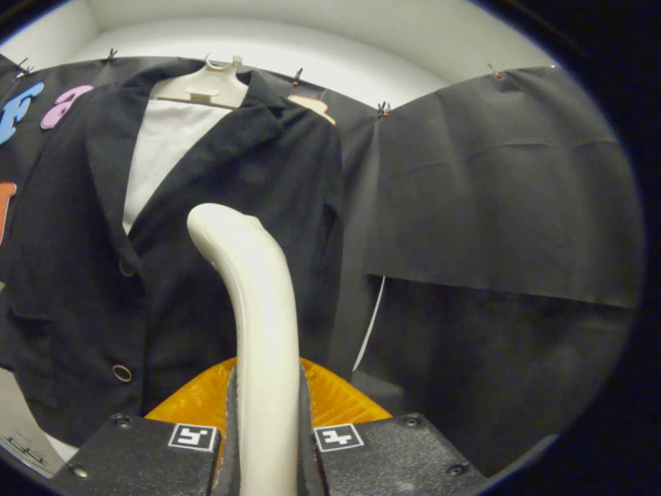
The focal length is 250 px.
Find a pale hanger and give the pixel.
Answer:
(206,87)

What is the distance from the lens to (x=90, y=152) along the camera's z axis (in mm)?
144

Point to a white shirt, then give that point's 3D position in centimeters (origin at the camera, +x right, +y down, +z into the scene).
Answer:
(163, 152), at (-16.8, -12.0, 20.8)

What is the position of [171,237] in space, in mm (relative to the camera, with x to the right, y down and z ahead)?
(-145, -13, 203)

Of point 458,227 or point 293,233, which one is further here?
point 458,227

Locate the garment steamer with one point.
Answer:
(253,325)

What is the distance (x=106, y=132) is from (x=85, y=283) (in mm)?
183

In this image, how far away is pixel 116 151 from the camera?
0.168 meters

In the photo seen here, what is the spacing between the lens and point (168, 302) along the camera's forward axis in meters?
0.193

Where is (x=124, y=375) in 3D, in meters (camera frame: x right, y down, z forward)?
(-0.188, 0.143, 0.152)

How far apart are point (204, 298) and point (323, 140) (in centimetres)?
25.8

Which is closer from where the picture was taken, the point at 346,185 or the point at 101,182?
the point at 101,182

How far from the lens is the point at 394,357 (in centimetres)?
78.4

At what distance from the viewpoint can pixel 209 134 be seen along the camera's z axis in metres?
0.215

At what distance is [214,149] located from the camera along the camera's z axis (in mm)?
214

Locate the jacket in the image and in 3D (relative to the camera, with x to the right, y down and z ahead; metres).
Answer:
(173, 254), at (-0.143, 0.006, 0.202)

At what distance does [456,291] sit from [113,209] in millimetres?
712

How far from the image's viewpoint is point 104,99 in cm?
15.1

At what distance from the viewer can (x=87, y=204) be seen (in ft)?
0.502

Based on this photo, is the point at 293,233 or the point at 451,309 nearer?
the point at 293,233

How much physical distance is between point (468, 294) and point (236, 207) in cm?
58.6
